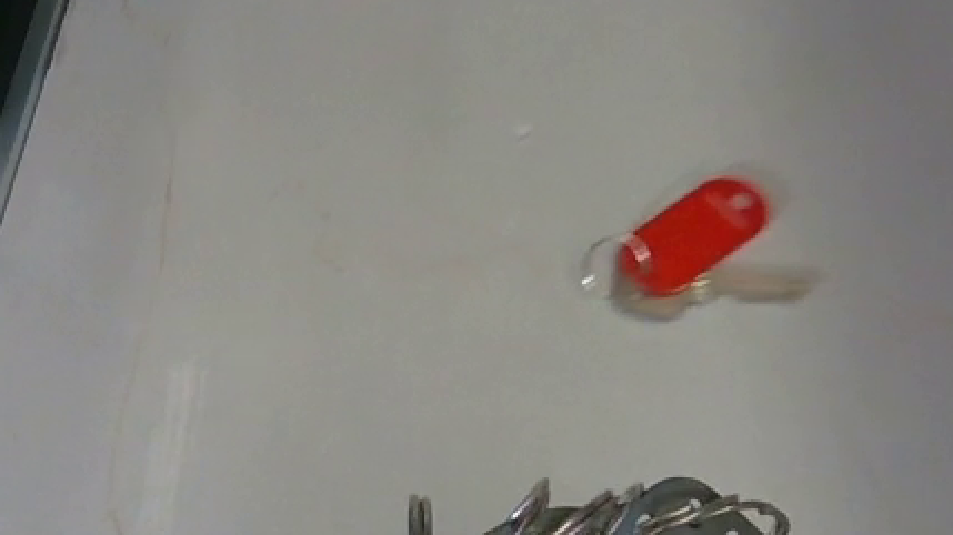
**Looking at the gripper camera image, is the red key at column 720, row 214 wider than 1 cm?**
Yes.

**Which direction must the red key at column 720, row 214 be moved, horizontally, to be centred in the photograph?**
left

